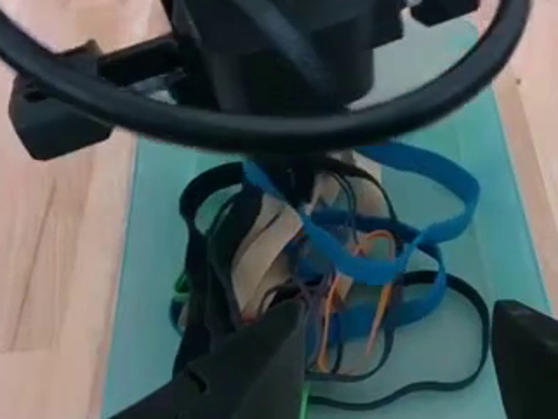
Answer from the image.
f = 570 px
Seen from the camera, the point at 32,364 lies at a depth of 31.8 cm.
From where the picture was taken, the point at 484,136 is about 33.9 cm away.
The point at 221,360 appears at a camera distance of 7.9 cm.
